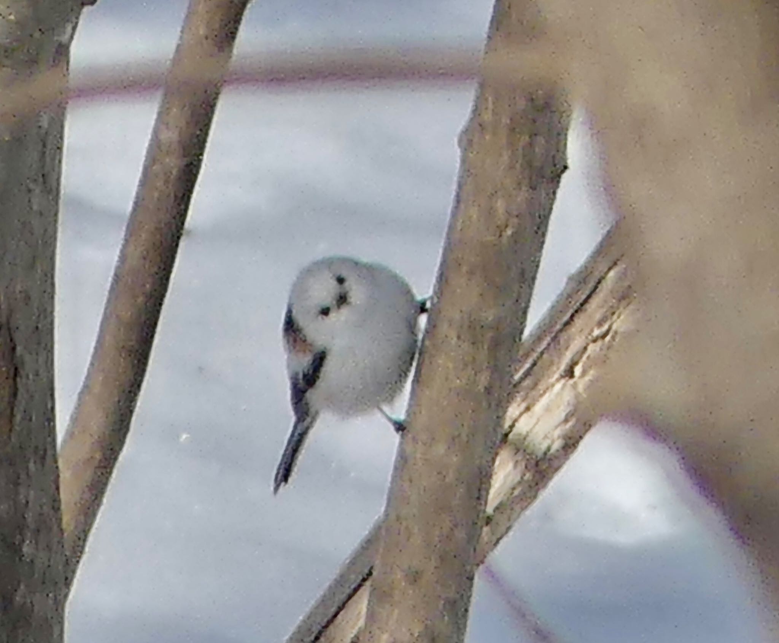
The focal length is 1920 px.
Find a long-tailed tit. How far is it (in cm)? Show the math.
Position in the image: (346, 345)
Opposite edges: (273, 492), (376, 263)
Size in pixels = √((376 - 273)² + (492 - 263)²) = 251 px
Physical size ≈ 10.5 cm
Distance from the camera = focal length × physical size / size in pixels = 1920 × 10.5 / 251 = 80.3 cm
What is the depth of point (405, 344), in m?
0.794
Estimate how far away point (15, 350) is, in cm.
55.6
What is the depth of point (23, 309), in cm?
55.6
